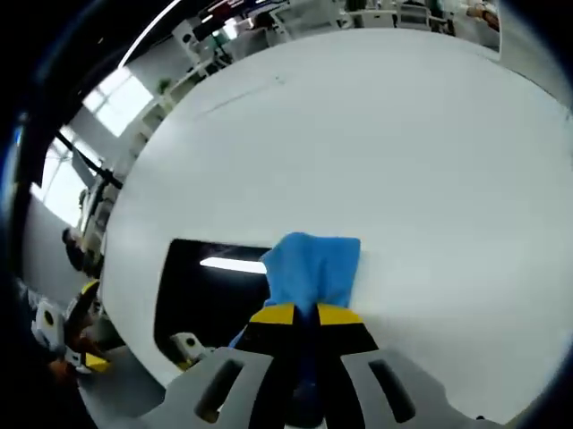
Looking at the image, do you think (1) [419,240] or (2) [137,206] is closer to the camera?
(1) [419,240]

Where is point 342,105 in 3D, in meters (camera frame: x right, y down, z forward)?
(0.064, -0.158, 0.224)

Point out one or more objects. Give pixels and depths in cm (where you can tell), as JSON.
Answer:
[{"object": "blue cloth", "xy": [312, 268], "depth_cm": 11.2}, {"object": "mirror", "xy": [210, 290]}]

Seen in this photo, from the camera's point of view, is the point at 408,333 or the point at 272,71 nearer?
the point at 408,333

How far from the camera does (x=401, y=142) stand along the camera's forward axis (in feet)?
0.546

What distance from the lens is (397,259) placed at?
0.125 metres

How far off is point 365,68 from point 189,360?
0.526 m

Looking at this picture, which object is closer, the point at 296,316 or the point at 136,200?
the point at 296,316

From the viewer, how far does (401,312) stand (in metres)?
0.108

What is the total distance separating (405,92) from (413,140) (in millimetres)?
116

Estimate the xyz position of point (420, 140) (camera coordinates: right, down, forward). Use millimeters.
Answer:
(134, -84, 159)

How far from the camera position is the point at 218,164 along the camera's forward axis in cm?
25.8

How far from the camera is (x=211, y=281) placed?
0.168m

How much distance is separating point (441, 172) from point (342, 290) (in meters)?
0.145

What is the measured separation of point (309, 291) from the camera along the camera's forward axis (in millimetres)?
103

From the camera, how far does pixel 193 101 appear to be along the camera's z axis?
57.6 cm

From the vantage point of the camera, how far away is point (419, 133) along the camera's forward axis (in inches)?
6.41

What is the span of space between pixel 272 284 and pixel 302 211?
0.076m
